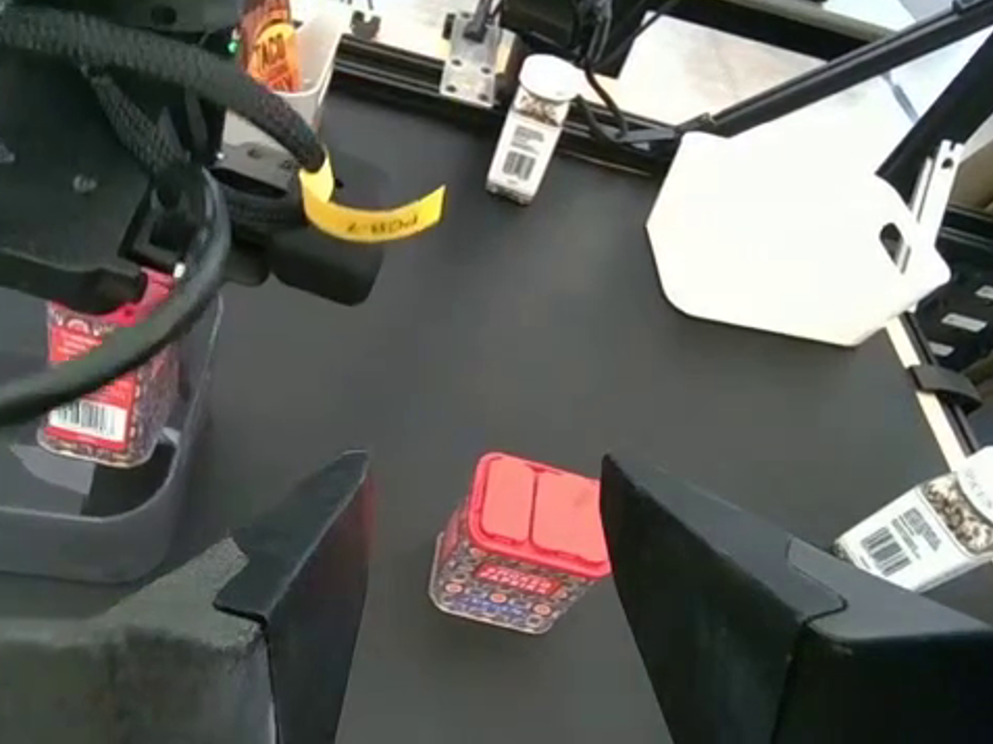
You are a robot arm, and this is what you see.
Can you tell me whether the gripper should move up or down in the image to get closer to the lid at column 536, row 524? Down
Moving forward 33 cm, would the gripper's fingertips go farther than the lid? Answer yes or no. Yes
Which direction, right or left, takes the gripper closer to the lid? Right
